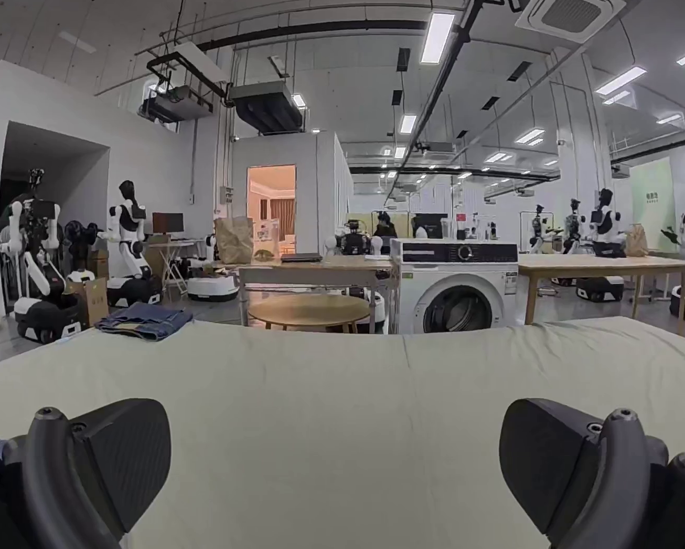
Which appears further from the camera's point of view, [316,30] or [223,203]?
[223,203]

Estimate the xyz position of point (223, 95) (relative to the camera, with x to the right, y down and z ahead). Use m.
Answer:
(-2.331, -3.498, 4.880)

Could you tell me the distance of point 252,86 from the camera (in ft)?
14.761

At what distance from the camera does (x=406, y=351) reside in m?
0.784

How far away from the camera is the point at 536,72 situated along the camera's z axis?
5.478 metres

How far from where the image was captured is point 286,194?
6.702m

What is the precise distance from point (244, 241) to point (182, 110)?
5.196 metres

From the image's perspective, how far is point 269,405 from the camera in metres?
0.502

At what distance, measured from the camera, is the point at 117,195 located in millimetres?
3833

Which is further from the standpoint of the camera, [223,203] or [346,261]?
[223,203]

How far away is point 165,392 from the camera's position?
1.593 feet

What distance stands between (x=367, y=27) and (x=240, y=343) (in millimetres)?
4165

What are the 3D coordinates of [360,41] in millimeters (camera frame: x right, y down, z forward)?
(460, -5184, 5348)

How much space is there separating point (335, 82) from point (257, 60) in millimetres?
2315

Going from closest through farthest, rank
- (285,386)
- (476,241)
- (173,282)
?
1. (285,386)
2. (476,241)
3. (173,282)

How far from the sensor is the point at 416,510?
27.0 centimetres

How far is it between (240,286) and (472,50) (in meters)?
7.339

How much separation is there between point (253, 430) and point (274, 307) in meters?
1.432

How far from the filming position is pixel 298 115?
5683mm

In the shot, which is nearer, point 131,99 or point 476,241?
point 476,241

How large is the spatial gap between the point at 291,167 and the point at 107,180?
3.908 m

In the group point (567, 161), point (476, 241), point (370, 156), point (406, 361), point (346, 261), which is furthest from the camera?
point (370, 156)

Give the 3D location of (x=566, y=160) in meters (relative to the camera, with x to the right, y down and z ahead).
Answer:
(5.032, -2.427, 5.126)
